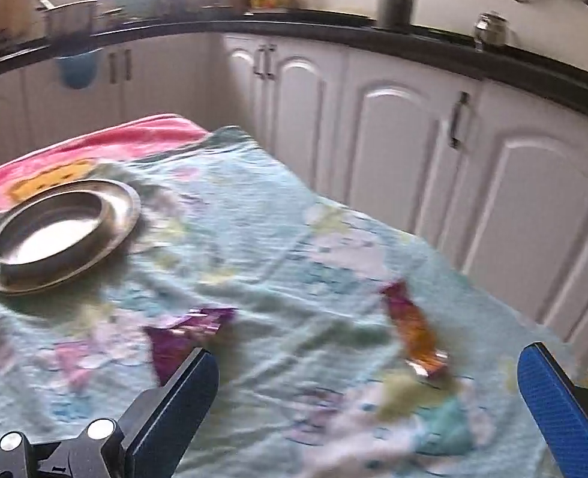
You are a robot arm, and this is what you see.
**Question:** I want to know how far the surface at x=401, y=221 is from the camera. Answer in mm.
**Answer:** Roughly 950 mm

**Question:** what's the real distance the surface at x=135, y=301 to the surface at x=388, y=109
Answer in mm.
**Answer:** Roughly 784 mm

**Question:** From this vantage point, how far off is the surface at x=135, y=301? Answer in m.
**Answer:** Roughly 0.272 m

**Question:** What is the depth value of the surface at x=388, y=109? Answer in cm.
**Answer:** Roughly 86.4 cm

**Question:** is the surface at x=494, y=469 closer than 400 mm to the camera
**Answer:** Yes

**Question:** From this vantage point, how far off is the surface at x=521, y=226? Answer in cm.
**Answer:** Roughly 66.9 cm

